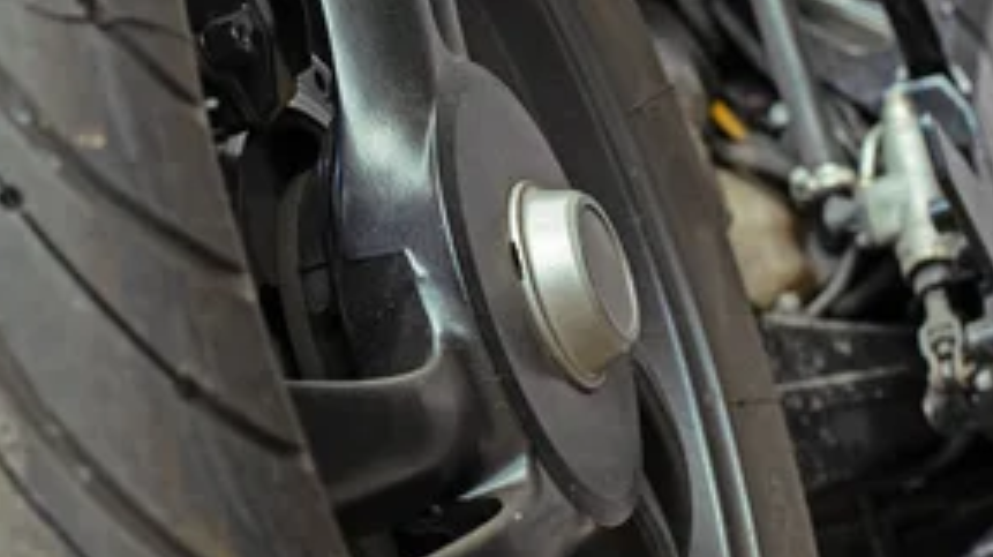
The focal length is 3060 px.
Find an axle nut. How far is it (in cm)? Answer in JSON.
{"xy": [576, 278], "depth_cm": 90.6}
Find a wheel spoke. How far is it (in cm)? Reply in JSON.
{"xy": [358, 5], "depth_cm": 93.7}
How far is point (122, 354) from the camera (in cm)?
73.3
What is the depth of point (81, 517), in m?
0.724
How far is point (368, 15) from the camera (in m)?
0.935
